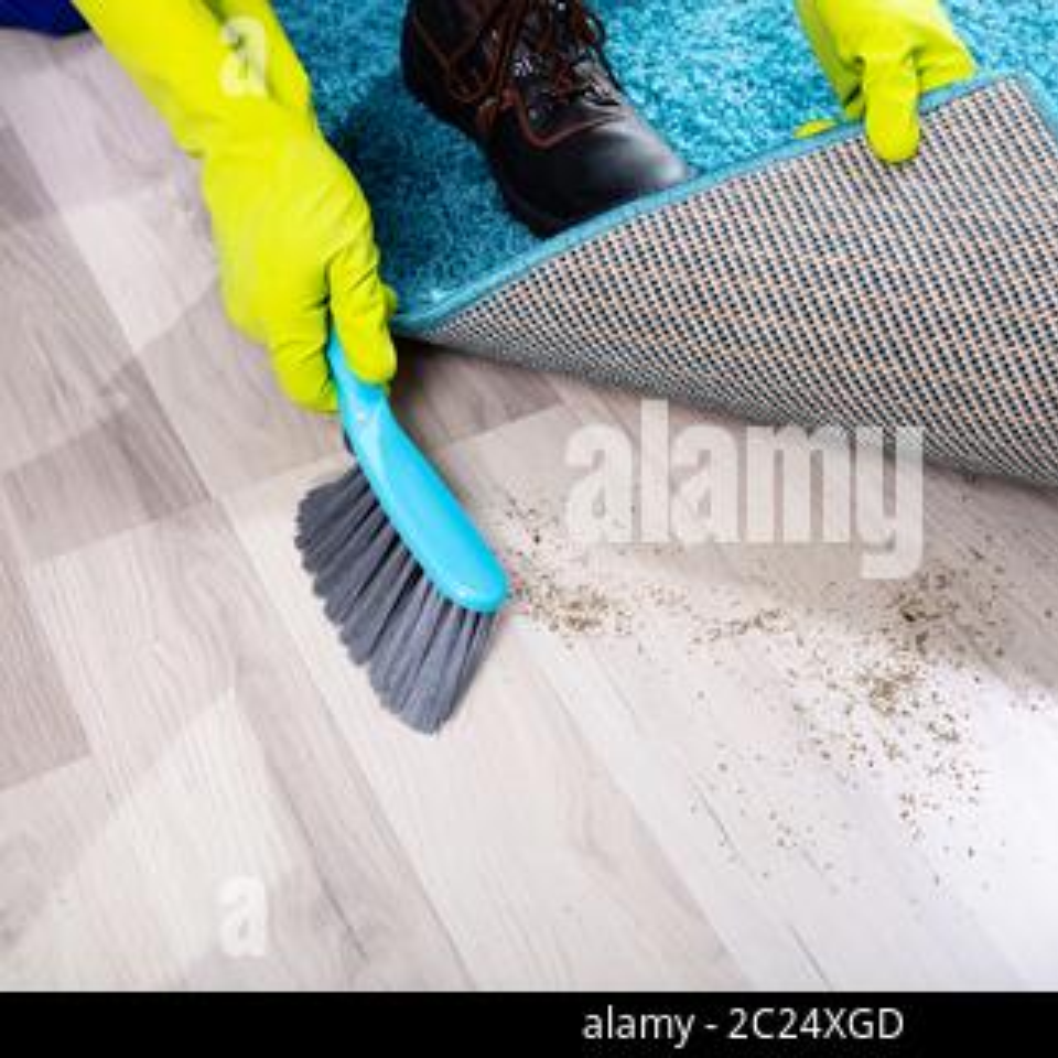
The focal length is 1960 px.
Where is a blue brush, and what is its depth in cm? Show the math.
Pixel: (398, 563)
Edges: (335, 338), (441, 722)
Apparent size = sqrt((441 - 335)**2 + (722 - 338)**2) = 398 px
Real size ~ 21.0 cm
Distance from the camera = focal length * real size / apparent size = 1960 * 21.0 / 398 = 103.4 cm
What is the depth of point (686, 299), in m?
1.067
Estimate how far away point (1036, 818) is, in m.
0.972
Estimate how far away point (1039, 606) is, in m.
1.049
